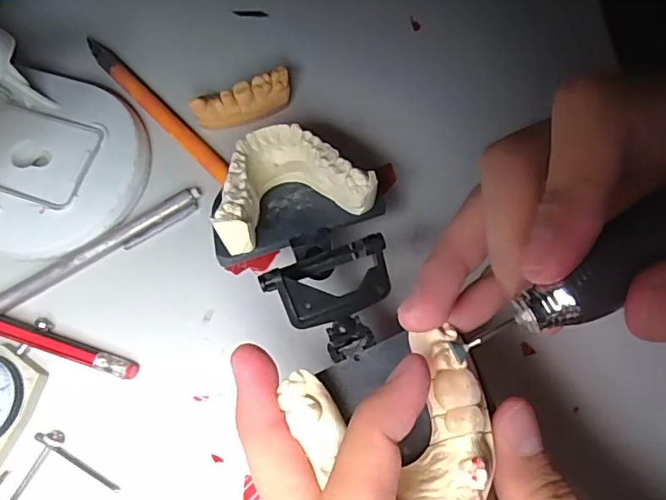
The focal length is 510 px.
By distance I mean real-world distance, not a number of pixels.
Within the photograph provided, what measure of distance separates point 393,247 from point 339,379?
0.081 meters

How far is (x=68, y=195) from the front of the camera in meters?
0.246

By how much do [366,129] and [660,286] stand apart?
17.4cm

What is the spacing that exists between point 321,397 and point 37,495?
139mm

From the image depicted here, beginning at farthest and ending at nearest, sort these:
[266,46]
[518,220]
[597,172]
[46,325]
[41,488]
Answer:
[266,46], [46,325], [41,488], [518,220], [597,172]

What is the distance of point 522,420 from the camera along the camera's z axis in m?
0.150

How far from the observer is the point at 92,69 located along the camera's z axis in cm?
28.4

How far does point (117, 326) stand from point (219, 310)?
0.047 metres

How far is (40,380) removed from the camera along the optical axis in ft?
0.753

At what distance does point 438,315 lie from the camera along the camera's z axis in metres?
0.149

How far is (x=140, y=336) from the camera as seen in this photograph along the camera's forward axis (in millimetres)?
235

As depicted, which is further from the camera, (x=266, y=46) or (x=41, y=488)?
(x=266, y=46)

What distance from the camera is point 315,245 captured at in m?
0.203

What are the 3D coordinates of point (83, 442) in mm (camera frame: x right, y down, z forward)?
(-105, 82, 222)

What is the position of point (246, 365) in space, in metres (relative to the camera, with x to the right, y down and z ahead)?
(-0.025, 0.035, 0.154)

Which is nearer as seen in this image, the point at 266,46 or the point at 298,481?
the point at 298,481

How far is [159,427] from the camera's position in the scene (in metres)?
0.221

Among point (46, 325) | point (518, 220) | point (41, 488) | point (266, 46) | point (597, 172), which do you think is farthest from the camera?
point (266, 46)

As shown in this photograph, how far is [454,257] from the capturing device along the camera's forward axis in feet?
0.506

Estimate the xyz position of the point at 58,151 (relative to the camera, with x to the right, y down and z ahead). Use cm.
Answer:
(-13.2, -4.8, 25.5)

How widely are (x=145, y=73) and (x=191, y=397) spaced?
0.578ft

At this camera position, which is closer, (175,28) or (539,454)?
(539,454)

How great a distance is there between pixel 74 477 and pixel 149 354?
0.180 ft
